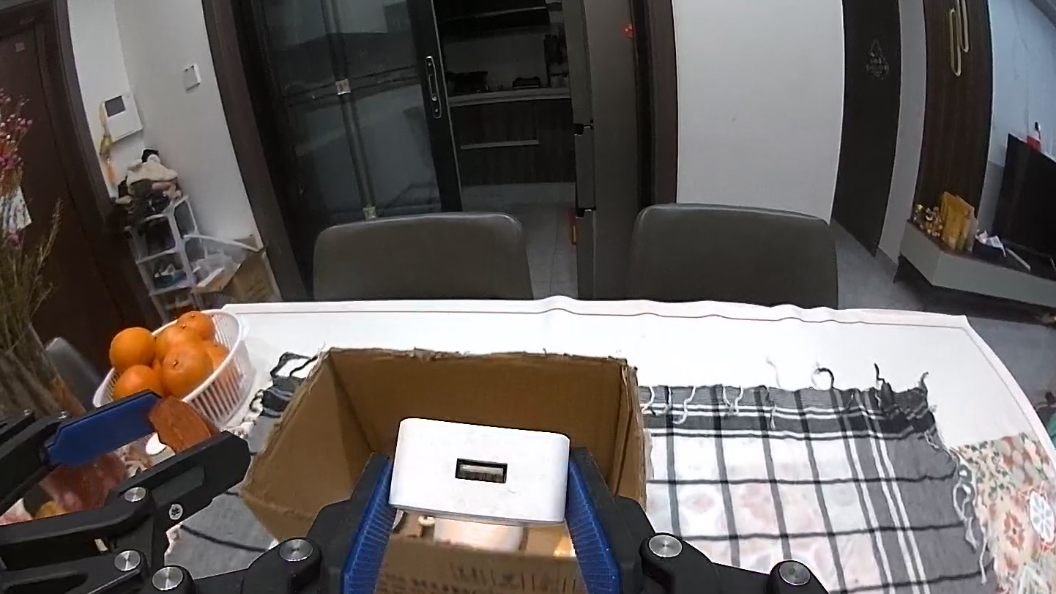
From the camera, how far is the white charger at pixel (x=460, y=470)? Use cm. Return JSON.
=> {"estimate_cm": 10.6}
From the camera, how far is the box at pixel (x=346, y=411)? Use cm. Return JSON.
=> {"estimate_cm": 37.2}
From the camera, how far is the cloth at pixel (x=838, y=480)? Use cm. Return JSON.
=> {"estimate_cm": 32.6}
